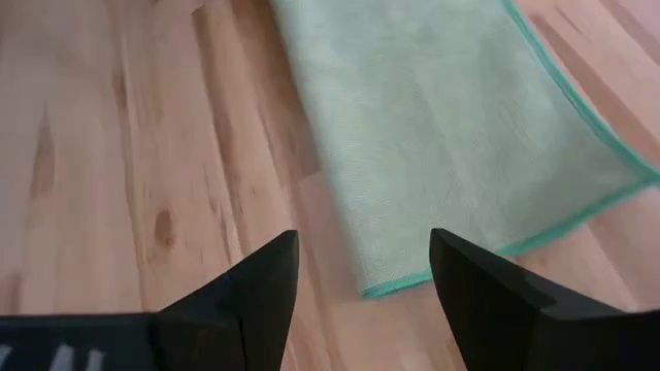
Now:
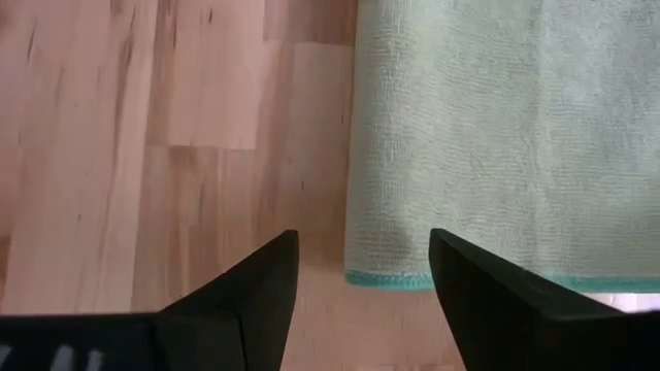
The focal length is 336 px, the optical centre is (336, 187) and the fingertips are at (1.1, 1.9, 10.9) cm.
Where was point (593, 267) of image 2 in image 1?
[526, 231]
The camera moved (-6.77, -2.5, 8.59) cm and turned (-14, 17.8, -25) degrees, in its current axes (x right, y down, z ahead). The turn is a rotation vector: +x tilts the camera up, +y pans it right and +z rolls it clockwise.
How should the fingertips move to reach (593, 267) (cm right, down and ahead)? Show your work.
Match in image 1: (526, 231)
Lens distortion: small
With the camera's turn undone = (526, 231) rotated by (14, -17.8, 25) degrees = (391, 196)
Disparity in x = 391 - 593 = -202 px
Pixels from centre = 391 - 336 = 55 px
Depth = (focal length * move right - pixels from centre * move ahead) / disparity = (336 * (-6.77) - 55 * 8.59) / (-202) = (-2274.72 - 472.45) / (-202) = -2747.17 / (-202) = 13.6 cm
Right of the camera = (x - centre x) * depth / focal length = (593 - 336) * 13.6 / 336 = 10.4 cm
Down from the camera = (y - centre y) * depth / focal length = (267 - 187) * 13.6 / 336 = 3.2 cm
From the fingertips = (right, down, depth) - fingertips = (10.4, 3.2, 13.6) - (1.1, 1.9, 10.9) = (9.3, 1.3, 2.7) cm
Between the fingers? no
